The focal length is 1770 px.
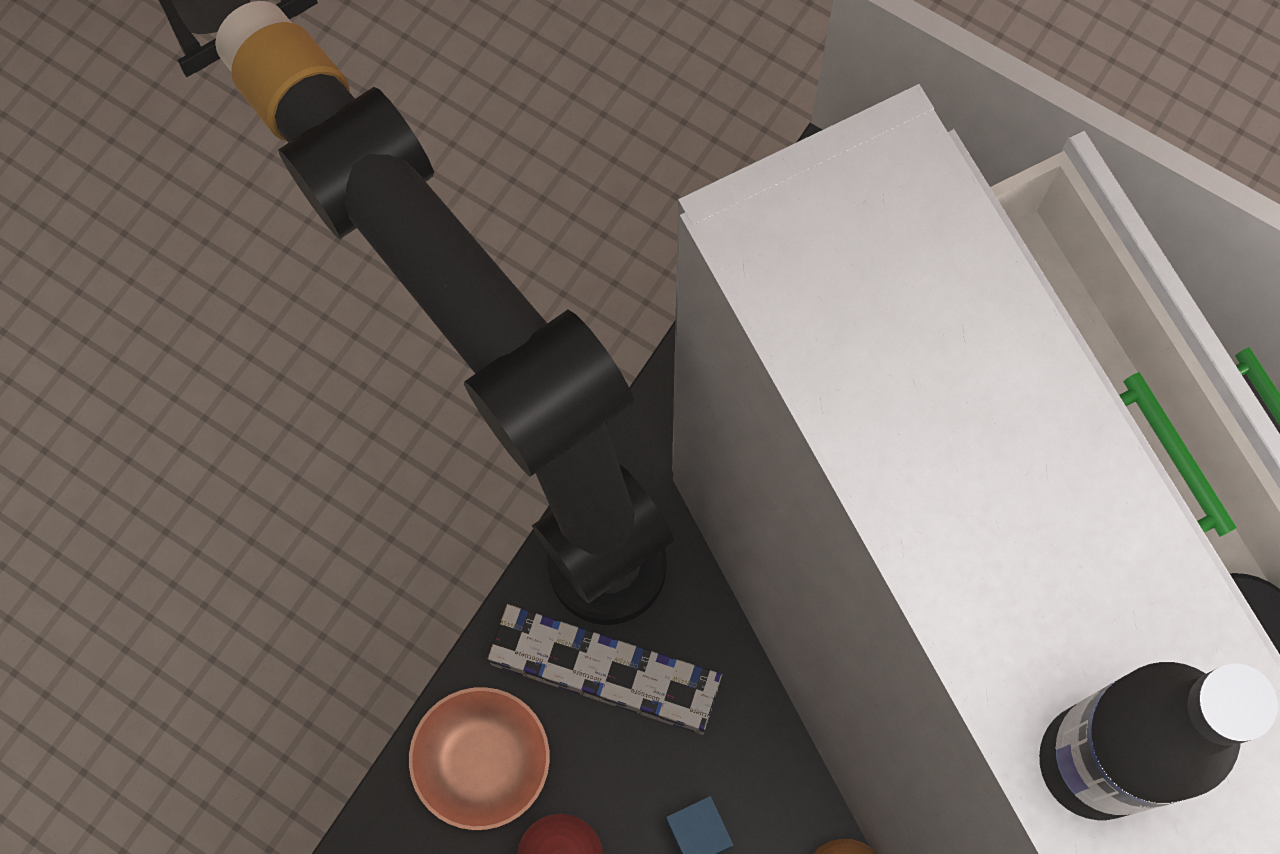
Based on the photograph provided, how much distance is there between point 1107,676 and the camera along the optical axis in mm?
919

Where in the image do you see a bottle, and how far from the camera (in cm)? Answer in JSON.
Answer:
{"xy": [1154, 738], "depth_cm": 74.2}

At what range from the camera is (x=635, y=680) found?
147.9 centimetres

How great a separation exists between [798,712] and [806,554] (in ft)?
1.372

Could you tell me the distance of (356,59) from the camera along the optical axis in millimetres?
2473

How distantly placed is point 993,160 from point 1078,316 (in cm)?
40.0

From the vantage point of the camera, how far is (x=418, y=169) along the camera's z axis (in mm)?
1289

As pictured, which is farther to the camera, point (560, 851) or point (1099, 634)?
point (560, 851)

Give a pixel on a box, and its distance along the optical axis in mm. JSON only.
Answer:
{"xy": [605, 669], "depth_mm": 1482}

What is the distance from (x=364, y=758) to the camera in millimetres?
2201

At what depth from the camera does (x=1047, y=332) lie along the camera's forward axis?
97.3cm

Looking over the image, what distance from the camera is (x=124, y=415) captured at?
2.331m

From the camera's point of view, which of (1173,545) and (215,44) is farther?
(215,44)

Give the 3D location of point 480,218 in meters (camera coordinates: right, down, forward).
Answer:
(-0.217, -0.284, 2.404)

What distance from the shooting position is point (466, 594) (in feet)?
7.408

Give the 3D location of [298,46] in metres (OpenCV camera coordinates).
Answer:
(-0.256, -0.286, 1.325)

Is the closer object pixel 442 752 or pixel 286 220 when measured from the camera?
pixel 442 752

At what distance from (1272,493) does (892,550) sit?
30.8 centimetres

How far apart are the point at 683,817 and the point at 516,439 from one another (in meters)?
0.445
